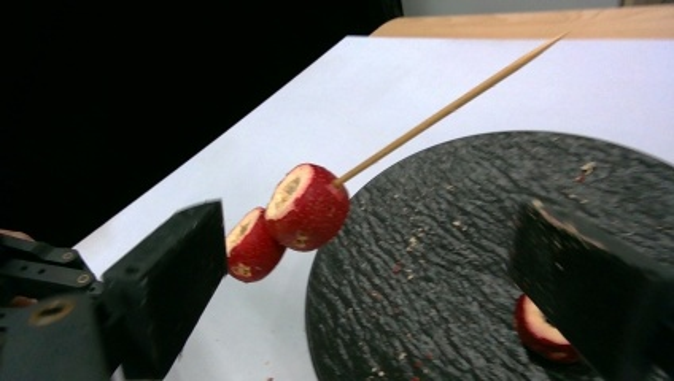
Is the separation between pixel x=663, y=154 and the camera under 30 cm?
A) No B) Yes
B) Yes
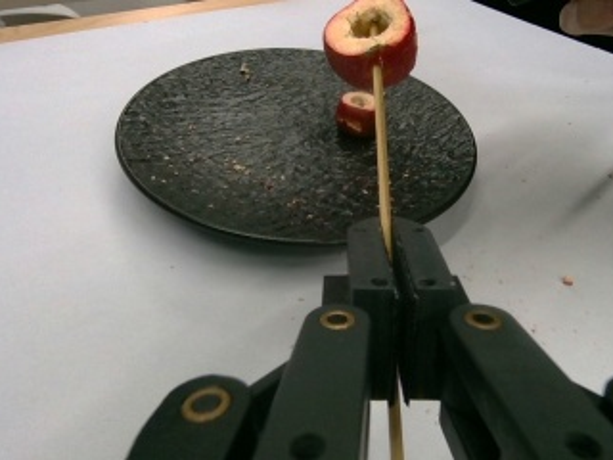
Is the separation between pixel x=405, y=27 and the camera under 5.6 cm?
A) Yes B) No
B) No
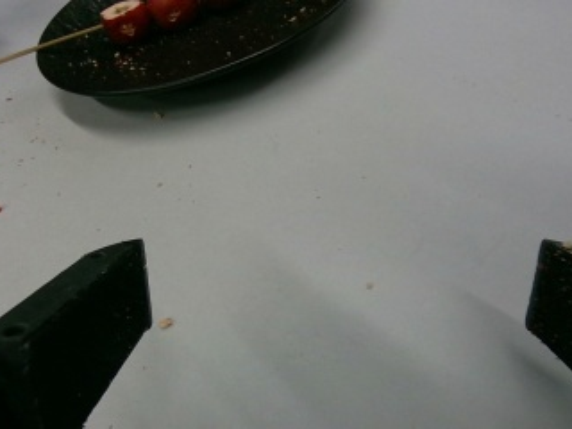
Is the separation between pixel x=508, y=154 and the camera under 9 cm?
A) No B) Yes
A) No
